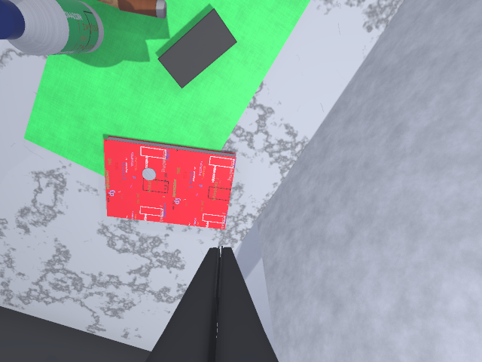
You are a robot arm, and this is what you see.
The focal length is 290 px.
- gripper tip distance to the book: 0.308 meters
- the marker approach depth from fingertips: 0.281 meters
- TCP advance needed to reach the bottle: 0.193 meters
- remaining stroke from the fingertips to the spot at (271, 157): 0.297 meters
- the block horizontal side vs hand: Left
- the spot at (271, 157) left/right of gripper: Right
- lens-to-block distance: 0.338 meters
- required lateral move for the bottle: Left
